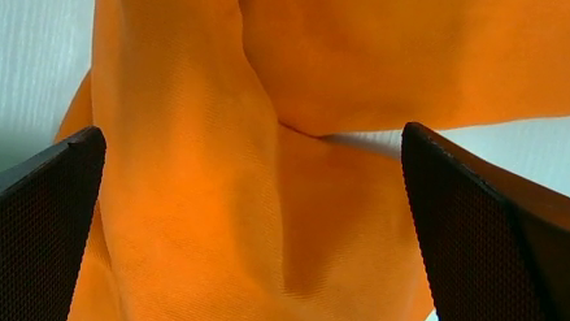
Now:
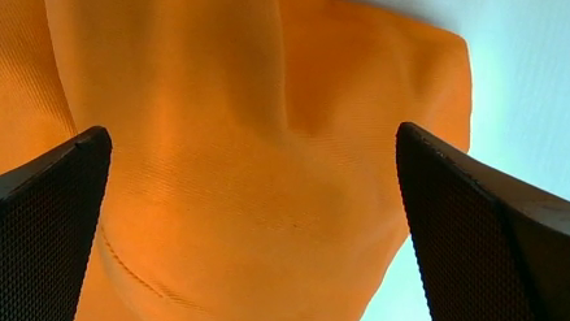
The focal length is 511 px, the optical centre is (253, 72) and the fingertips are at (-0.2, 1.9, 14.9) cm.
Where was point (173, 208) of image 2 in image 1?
out of view
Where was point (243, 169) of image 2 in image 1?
[248, 313]
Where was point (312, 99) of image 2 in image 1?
[308, 253]
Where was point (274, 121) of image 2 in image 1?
[273, 271]
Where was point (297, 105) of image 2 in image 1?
[295, 255]
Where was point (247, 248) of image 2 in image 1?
out of view
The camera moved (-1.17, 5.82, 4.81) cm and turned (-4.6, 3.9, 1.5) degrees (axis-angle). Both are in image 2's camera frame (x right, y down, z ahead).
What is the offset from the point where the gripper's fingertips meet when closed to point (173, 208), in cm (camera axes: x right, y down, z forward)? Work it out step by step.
Match in image 1: out of view, so can't triangulate
Estimated depth: about 20.1 cm
Right of the camera = (x - centre x) * depth / focal length = (173 - 253) * 20.1 / 511 = -3.1 cm
Down from the camera = (y - centre y) * depth / focal length = (208 - 72) * 20.1 / 511 = 5.3 cm
From the fingertips = (right, down, depth) - fingertips = (-3.1, 5.3, 20.1) - (-0.2, 1.9, 14.9) = (-2.9, 3.4, 5.2) cm
If I closed now, would that point be between the fingertips? no
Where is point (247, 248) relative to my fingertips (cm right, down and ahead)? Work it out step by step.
Match in image 1: out of view, so can't triangulate
Estimated depth: about 21.7 cm
Right of the camera = (x - centre x) * depth / focal length = (247 - 253) * 21.7 / 511 = -0.3 cm
Down from the camera = (y - centre y) * depth / focal length = (248 - 72) * 21.7 / 511 = 7.5 cm
From the fingertips = (right, down, depth) - fingertips = (-0.3, 7.5, 21.7) - (-0.2, 1.9, 14.9) = (-0.1, 5.6, 6.8) cm
If I closed now, would that point be between the fingertips? no
